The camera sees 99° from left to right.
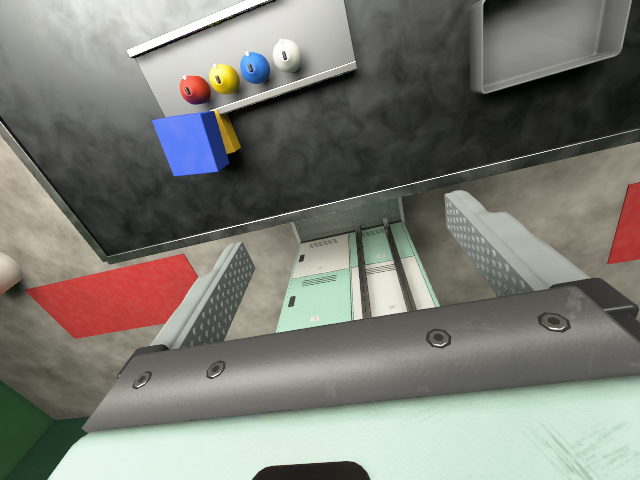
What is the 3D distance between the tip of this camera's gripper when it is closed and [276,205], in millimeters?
513

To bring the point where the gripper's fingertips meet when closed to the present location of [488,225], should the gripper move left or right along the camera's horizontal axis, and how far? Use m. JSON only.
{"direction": "right", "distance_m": 0.052}

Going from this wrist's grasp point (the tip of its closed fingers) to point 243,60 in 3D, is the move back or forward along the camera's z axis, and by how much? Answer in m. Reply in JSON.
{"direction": "forward", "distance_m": 0.304}

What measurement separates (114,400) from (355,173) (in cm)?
57.3

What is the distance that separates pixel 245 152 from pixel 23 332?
10.211 feet

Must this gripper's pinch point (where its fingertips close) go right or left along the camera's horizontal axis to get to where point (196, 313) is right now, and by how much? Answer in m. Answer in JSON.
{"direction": "left", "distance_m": 0.061}

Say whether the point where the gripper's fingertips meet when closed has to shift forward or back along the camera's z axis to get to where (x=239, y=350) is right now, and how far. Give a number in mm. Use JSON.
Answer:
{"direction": "back", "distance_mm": 85}

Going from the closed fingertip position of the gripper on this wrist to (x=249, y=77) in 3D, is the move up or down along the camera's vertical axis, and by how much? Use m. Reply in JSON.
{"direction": "up", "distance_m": 0.272}

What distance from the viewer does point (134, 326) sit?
2190mm

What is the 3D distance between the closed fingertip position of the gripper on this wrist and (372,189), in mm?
482

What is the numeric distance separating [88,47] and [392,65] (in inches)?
22.18

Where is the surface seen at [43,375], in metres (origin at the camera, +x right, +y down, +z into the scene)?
(-2.688, 1.317, 2.665)

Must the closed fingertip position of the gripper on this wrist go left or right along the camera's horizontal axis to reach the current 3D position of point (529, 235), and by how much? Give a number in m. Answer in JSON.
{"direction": "right", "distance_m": 0.059}

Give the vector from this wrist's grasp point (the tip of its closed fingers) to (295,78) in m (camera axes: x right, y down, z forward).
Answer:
(-0.055, -0.286, 0.338)

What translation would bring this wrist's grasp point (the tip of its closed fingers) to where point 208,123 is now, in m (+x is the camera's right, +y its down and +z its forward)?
(-0.209, -0.204, 0.334)

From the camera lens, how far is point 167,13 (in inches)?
18.76

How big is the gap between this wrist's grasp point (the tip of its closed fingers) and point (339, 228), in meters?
1.294

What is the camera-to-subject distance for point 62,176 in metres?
0.647

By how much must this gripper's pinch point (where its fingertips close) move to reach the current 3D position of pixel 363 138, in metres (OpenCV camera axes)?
(0.077, -0.203, 0.405)

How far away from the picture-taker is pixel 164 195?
65.3 cm
